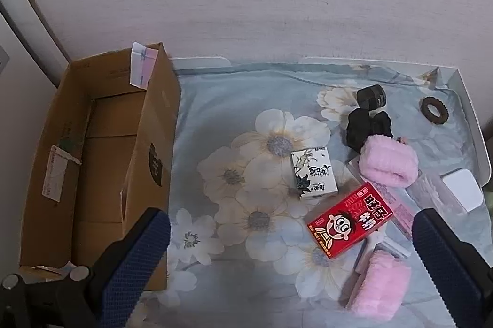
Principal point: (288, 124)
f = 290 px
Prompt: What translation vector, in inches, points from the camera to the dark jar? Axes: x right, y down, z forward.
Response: [4.5, -1.6, 15.0]

